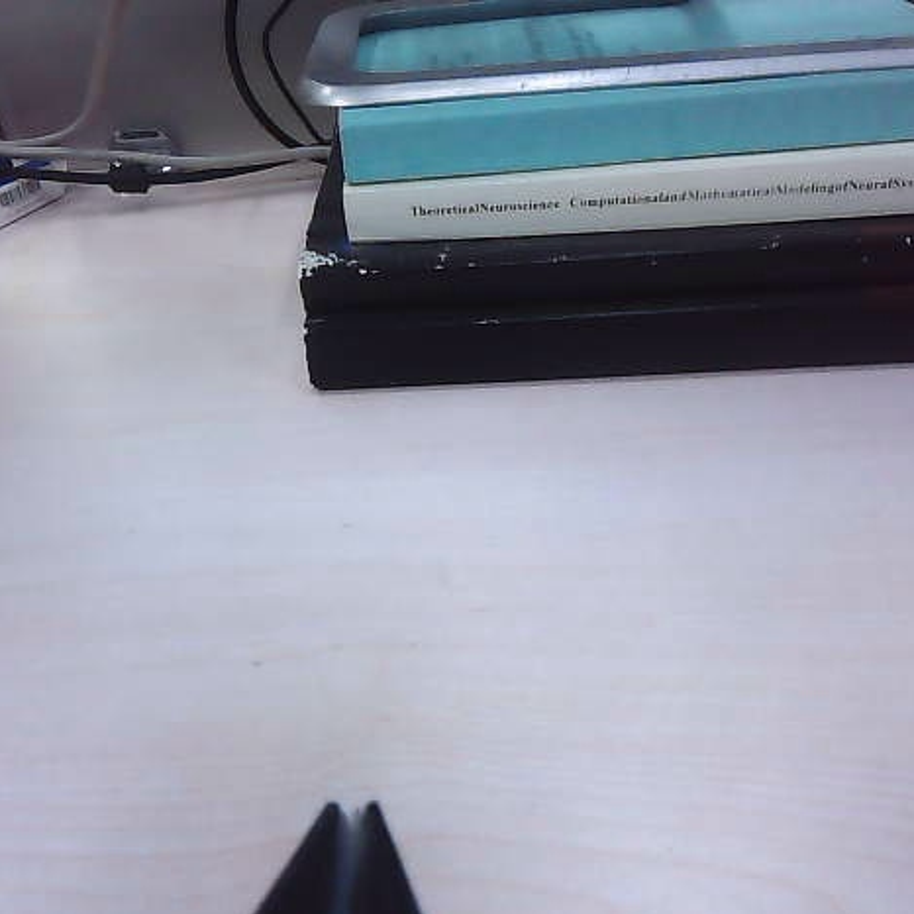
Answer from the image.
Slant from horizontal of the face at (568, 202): 80°
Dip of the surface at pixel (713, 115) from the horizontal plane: 75°
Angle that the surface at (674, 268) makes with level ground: 85°
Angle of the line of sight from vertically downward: 52°
